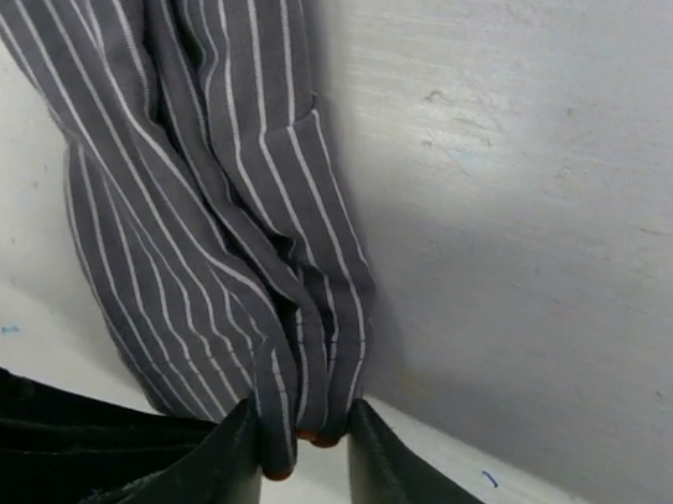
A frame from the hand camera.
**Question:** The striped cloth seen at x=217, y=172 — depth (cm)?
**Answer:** I'd estimate 13.0 cm.

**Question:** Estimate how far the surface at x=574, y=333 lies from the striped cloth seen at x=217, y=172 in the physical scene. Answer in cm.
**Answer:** About 8.4 cm, straight-line.

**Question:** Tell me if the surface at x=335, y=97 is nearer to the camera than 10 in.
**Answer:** yes

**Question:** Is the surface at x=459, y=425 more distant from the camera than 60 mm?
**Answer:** yes

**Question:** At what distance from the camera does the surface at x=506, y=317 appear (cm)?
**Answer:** It's about 12.7 cm away.

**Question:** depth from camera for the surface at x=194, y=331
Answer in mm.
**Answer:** It's roughly 154 mm from the lens.

